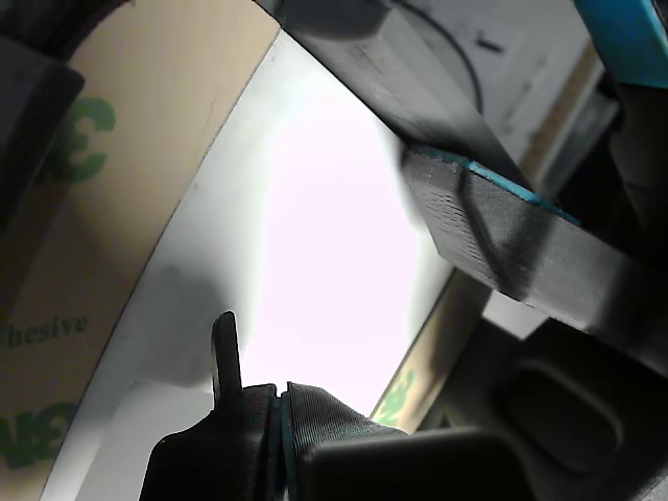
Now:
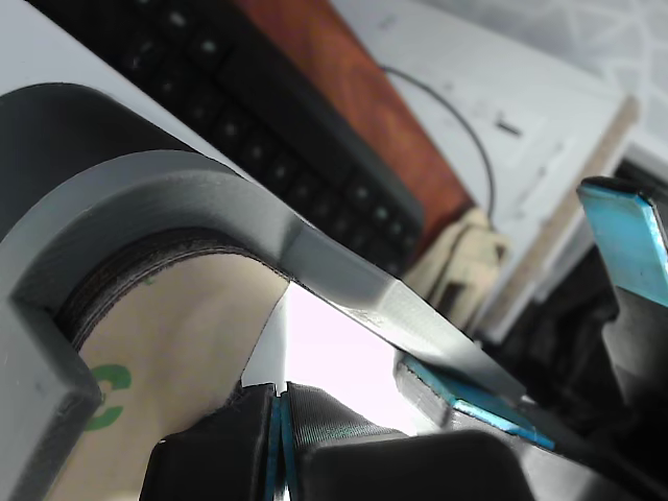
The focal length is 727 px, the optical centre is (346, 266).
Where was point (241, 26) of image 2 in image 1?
out of view
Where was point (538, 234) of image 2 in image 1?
[528, 147]
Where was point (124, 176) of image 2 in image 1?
out of view
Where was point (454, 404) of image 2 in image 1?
[469, 166]
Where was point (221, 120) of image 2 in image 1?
hidden
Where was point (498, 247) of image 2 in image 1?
hidden
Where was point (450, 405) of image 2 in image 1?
[464, 167]
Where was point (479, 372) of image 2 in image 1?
[490, 154]
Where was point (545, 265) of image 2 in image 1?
[538, 178]
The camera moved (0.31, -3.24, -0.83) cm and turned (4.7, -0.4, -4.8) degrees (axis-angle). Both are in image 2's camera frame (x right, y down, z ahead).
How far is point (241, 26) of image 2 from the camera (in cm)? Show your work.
In image 1: out of view, so can't triangulate
Depth ≈ 48.2 cm
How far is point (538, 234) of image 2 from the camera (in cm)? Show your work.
In image 1: (528, 147)
Lens distortion: too large to triangulate
Depth ≈ 161.1 cm
